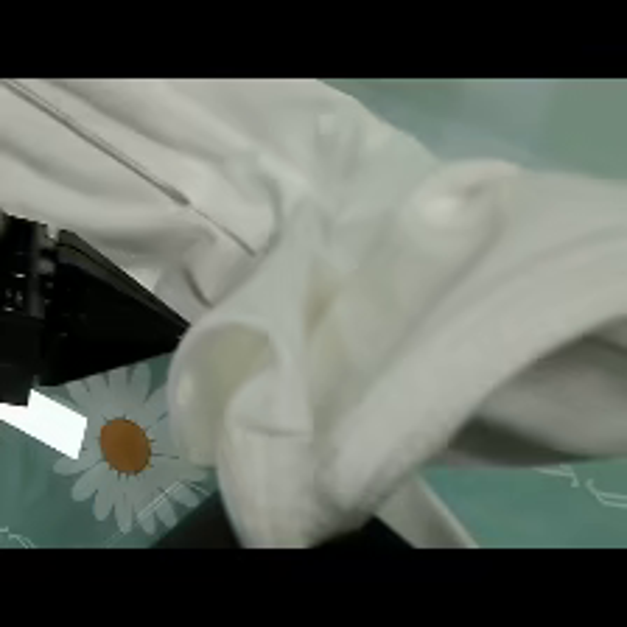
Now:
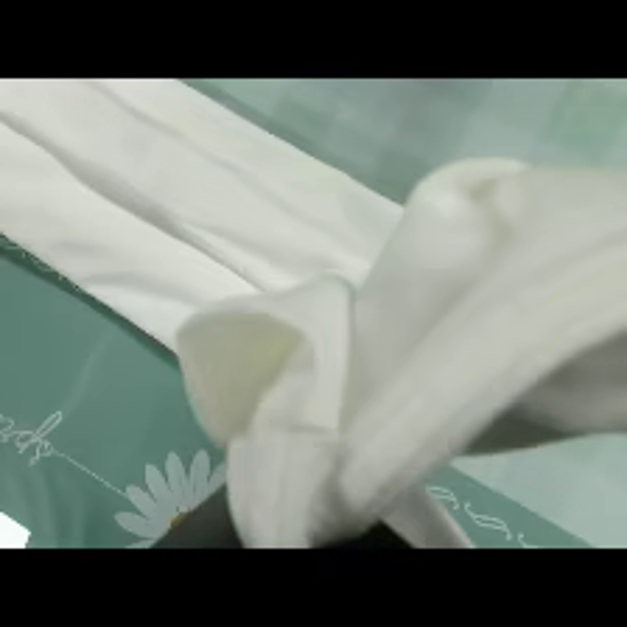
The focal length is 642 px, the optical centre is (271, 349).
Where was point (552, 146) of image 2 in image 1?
out of view
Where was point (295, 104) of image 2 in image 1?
out of view
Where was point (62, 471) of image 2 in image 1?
out of view
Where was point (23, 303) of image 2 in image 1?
out of view
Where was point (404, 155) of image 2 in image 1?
out of view
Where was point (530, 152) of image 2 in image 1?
out of view
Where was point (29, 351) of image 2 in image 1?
out of view
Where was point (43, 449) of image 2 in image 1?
out of view
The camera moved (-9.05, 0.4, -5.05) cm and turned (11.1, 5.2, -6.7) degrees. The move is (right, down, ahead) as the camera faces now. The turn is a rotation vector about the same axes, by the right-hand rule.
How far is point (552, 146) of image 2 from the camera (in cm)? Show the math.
Same point in image 1: out of view, so can't triangulate
Depth by eye ≈ 37.3 cm
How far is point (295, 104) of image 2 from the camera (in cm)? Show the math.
Same point in image 1: out of view, so can't triangulate
Depth by eye ≈ 40.8 cm
